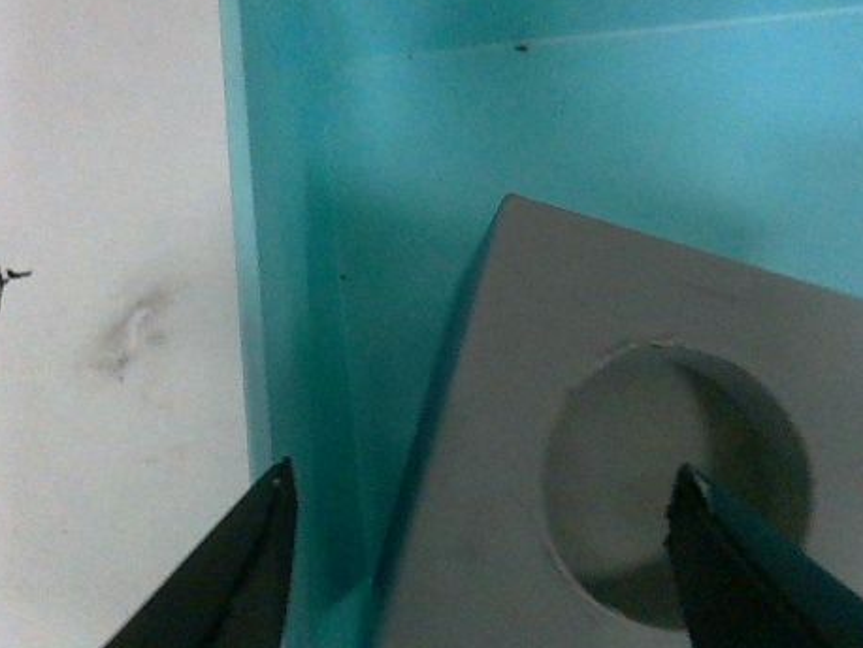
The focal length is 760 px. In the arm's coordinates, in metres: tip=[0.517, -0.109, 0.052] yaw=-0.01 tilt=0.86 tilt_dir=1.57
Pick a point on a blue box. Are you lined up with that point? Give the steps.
Blue box: at (732, 55)
Going straight down, the gripper lands at: (445, 495)
Error right in the picture ≈ 0.100 m
Error up in the picture ≈ 0.149 m
Picture right, in the arm's axes = (cos(yaw), sin(yaw)) = (cos(-0.01), sin(-0.01)) = (1.000, -0.010)
Picture up, in the arm's axes = (-sin(yaw), cos(yaw)) = (0.010, 1.000)
Move = error right × picture right + error up × picture up = 0.100 × (1.000, -0.010) + 0.149 × (0.010, 1.000) = (0.101, 0.148) m
Target = tip + move = (0.517, -0.109) + (0.101, 0.148) = (0.618, 0.039) m
Length of the move = √(0.101² + 0.148²) = 0.179 m
Lined up (within 0.02 m)? 0.179 ≥ 0.02, so no
